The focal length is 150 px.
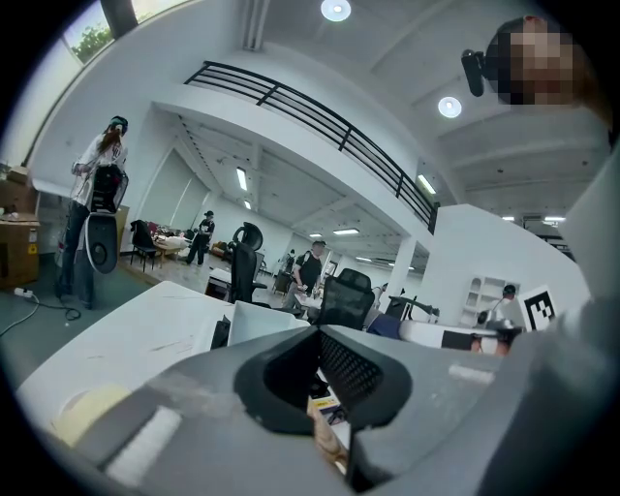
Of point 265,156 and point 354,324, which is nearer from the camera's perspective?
point 354,324

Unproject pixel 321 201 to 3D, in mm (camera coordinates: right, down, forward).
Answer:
(198, -1180, 3374)

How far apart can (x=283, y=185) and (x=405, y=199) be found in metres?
2.779

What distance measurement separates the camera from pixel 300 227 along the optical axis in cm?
536.6

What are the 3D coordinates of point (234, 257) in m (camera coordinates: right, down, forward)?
(-0.623, 0.054, 1.090)

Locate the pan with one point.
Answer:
[255, 323]

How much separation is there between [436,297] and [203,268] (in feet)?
18.278

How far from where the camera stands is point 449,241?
2676 mm

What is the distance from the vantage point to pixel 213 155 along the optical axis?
2.786 meters

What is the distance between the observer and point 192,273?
2.652 m

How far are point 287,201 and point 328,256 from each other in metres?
2.465

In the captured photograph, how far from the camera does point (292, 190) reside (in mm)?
3368

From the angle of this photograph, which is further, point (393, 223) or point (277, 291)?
point (277, 291)

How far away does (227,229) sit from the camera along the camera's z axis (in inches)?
196.14

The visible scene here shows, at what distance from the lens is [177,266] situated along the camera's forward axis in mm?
2583

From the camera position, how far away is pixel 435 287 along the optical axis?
8.731ft

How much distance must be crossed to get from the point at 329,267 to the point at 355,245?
125.1cm

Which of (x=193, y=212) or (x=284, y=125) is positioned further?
(x=193, y=212)
